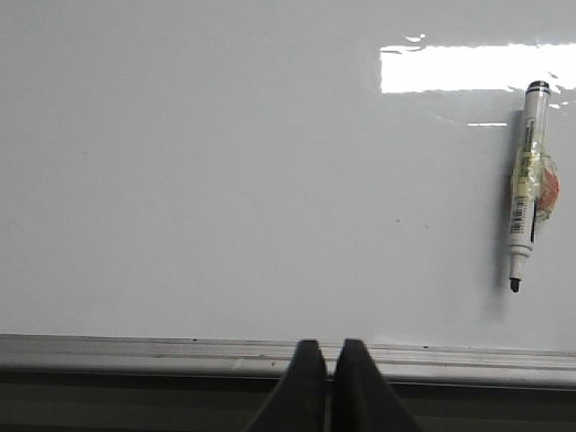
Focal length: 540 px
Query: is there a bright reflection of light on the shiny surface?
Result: yes, there's a bright white glare near the top.
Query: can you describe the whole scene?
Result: a mostly blank whiteboard fills the view, with a metal rail along its bottom edge and a bright glare near the top right. a white marker with a black tip is stuck to the right side, with something yellowish and a reddish round thing around its middle. dark gripper fingers poke up from the bottom of the photo.
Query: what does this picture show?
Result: a whiteboard with a marker attached to its right side, seen from just behind a dark gripper.
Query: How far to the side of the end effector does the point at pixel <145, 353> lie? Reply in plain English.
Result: 10.8 centimeters left to line up with the point at pixel <145, 353>.
